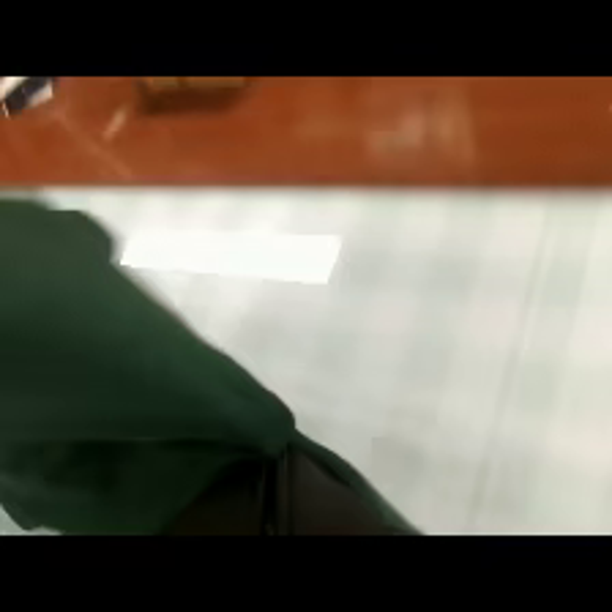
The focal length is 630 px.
What distance separates the surface at column 424, row 326 from the camera (m)? Format: JSON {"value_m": 0.498}
What's the camera's distance to the surface at column 381, row 159 (m)? Format: JSON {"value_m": 1.413}
What distance separates the surface at column 443, row 345 from the camera (m)? Format: JSON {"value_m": 0.483}
